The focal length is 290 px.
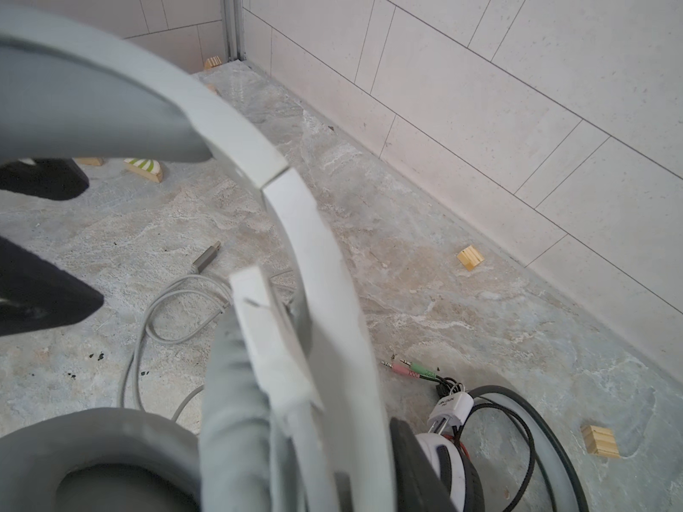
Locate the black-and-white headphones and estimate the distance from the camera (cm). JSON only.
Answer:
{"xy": [442, 457], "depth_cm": 23.1}

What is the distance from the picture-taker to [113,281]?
1.080 feet

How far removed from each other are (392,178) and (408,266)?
0.589ft

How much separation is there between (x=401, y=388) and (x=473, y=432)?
3.79 inches

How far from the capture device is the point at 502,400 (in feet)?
1.100

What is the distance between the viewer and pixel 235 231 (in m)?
0.403

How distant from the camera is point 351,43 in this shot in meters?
0.515

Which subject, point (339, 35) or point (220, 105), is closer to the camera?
point (220, 105)

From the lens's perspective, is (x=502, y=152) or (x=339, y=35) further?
(x=339, y=35)

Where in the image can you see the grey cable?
[150, 319]

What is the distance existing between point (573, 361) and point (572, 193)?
22.7cm

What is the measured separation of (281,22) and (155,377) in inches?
24.08

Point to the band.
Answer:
[322,248]

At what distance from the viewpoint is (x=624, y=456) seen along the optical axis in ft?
1.171

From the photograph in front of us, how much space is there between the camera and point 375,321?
0.378 metres

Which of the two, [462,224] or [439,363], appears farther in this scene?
[462,224]

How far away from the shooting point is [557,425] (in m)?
0.359

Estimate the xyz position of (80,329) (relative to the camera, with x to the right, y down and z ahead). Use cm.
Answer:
(-27.6, 7.3, 29.5)

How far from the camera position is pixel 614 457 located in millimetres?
343

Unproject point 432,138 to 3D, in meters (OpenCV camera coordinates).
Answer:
(0.156, -0.188, 0.513)
